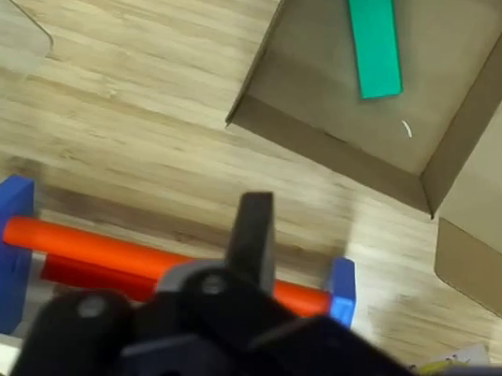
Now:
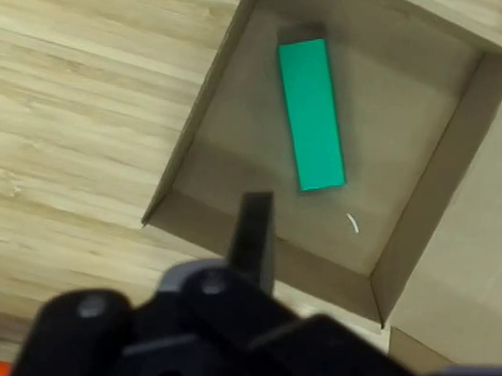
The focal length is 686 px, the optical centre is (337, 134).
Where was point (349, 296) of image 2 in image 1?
[402, 190]
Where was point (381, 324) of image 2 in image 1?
[431, 215]
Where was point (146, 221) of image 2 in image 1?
[229, 121]
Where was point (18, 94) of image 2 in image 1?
[112, 6]
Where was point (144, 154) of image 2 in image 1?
[223, 63]
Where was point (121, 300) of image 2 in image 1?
on the gripper
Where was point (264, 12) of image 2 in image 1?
out of view
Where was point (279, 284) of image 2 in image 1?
[343, 178]
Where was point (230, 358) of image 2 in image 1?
on the gripper
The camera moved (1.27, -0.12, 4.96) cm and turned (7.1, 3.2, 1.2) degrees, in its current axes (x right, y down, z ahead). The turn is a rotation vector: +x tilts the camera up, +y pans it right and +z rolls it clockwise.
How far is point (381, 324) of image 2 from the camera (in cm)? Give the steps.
Match in image 1: (431, 215)
Lens distortion: small
Corrected for the turn = (431, 215) rotated by (-7.1, -3.2, -1.2) degrees = (396, 301)
Parallax in y = 301 - 324 = -23 px
Pixels from centre = 301 - 134 = 167 px
Depth = (focal length × move down - pixels from centre × move ahead) / parallax = (686 × (-0.12) - 167 × 4.96) / (-23) = (-82.32 - 828.32) / (-23) = -910.64 / (-23) = 39.6 cm
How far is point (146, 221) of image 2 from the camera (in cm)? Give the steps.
Match in image 1: (229, 121)
Lens distortion: small
Corrected for the turn = (229, 121) rotated by (-7.1, -3.2, -1.2) degrees = (189, 209)
Parallax in x = 189 - 146 = 43 px
Pixels from centre = 189 - 337 = -148 px
Depth = (focal length × move right - pixels from centre × move ahead) / parallax = (686 × 1.27 - (-148) × 4.96) / 43 = (871.22 - (-734.08)) / 43 = 1605.3 / 43 = 37.3 cm
